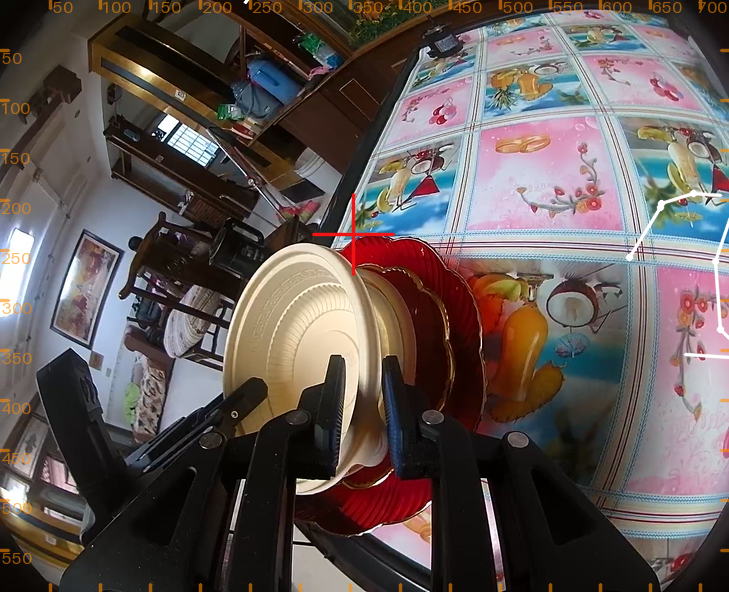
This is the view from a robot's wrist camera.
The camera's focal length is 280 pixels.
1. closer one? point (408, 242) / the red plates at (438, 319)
the red plates at (438, 319)
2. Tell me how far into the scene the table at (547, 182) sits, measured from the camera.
about 162 millimeters
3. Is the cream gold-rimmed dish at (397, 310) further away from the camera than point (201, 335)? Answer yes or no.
no
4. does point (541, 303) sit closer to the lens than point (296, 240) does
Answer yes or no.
yes
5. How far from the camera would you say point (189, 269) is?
about 1039 millimeters
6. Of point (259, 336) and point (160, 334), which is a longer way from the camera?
point (160, 334)
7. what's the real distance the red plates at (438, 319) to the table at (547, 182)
about 138 millimeters
